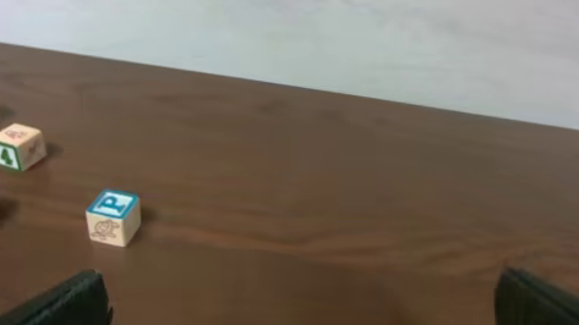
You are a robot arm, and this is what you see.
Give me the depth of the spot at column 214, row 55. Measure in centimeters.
62.1 cm
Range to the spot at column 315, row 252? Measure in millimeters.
344 mm
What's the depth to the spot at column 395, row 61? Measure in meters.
0.618 m
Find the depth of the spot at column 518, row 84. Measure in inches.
24.8 in
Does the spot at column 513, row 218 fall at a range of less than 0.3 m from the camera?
Nope
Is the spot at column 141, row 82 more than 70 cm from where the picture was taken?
Nope
